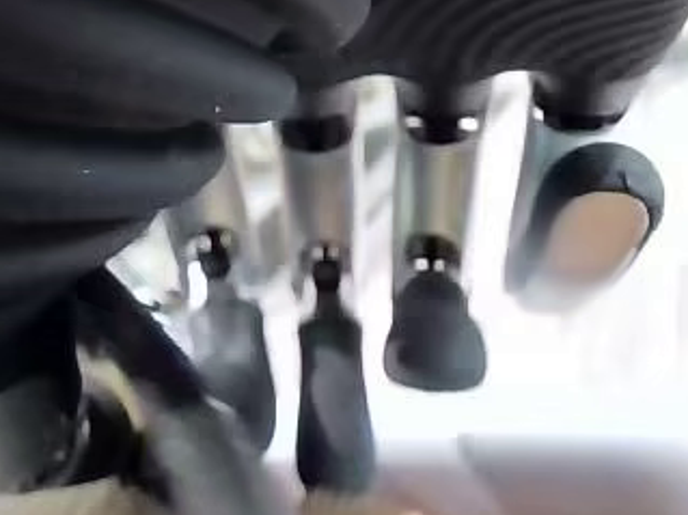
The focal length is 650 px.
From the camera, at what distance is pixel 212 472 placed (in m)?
0.070

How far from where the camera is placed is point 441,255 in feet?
0.453

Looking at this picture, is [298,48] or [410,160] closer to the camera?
[298,48]

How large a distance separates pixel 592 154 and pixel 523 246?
20mm

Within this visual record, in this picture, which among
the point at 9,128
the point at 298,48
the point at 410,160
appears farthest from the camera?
the point at 410,160

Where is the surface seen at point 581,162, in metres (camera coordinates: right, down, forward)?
(0.038, -0.015, 0.107)

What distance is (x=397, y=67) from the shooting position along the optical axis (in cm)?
11.0

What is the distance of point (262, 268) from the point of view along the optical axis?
0.150 m

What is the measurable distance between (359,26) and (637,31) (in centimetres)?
3.5

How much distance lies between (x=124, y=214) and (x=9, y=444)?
3.4 cm

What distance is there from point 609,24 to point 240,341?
8.4 centimetres

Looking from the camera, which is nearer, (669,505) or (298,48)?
(298,48)

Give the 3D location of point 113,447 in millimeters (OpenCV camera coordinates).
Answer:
(-31, 26, 85)

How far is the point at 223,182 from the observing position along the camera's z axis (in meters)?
0.130

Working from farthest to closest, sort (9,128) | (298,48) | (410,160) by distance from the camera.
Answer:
(410,160)
(298,48)
(9,128)

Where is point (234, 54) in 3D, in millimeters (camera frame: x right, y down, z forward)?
(-12, -22, 74)

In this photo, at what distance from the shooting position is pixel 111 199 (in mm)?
67

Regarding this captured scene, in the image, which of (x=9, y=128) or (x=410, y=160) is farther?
(x=410, y=160)

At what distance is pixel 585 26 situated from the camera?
0.084 m

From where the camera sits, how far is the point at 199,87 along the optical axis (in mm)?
72

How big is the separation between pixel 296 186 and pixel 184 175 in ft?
0.188

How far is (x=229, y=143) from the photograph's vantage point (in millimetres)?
129
